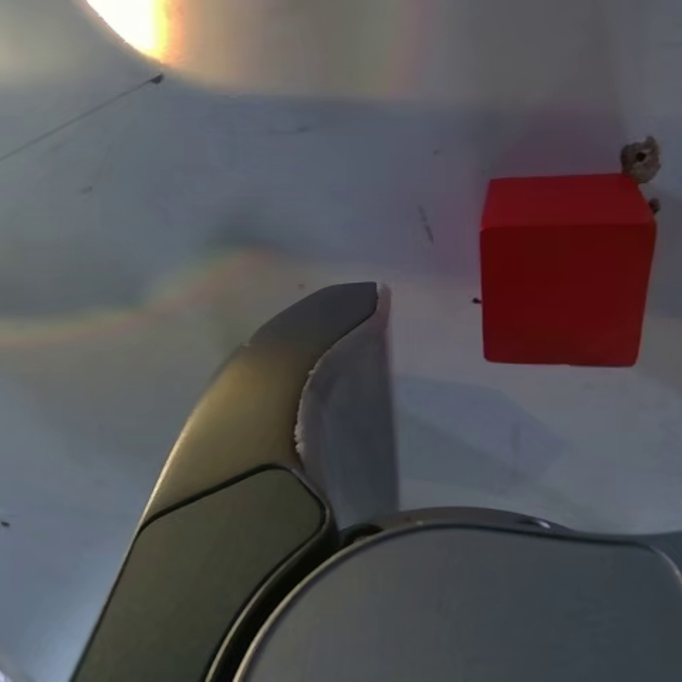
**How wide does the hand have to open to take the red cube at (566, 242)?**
Approximately 3.9 cm.

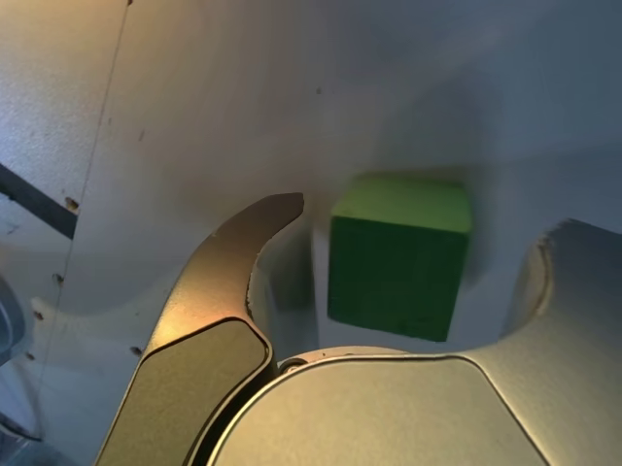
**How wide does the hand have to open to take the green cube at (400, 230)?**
Approximately 3.6 cm.

